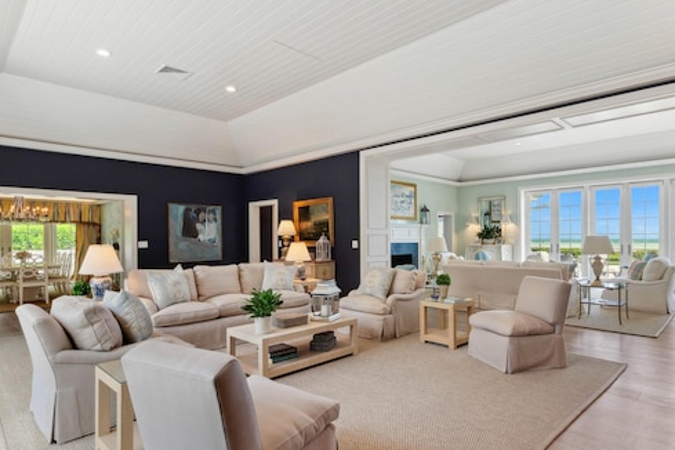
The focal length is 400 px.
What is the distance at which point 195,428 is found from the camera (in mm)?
1476

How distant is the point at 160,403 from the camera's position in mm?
1560

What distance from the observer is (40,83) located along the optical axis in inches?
220

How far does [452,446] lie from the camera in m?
2.42

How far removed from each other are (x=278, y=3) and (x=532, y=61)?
2.69 meters

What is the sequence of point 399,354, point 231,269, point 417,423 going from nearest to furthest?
point 417,423, point 399,354, point 231,269

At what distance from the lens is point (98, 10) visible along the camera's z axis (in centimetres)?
378

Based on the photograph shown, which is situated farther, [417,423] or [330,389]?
[330,389]

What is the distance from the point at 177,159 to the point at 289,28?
4.70 m

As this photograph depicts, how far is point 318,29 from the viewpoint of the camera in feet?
13.7

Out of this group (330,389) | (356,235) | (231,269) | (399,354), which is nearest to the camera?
(330,389)

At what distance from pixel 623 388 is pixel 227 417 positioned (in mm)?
3417

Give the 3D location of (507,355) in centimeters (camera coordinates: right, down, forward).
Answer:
(157, 121, 368)

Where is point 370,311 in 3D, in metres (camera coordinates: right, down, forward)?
(0.42, 1.08, 5.00)

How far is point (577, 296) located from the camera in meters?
6.17

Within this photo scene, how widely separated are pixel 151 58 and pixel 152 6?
4.02ft

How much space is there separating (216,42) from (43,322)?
320cm

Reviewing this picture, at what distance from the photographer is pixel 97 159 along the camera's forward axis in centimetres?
708

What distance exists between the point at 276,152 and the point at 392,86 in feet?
10.4

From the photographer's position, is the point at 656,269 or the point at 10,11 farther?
the point at 656,269

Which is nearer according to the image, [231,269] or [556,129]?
[231,269]

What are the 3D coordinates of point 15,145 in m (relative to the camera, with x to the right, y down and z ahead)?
(-4.89, -1.20, 6.27)

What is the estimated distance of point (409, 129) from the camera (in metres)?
6.08
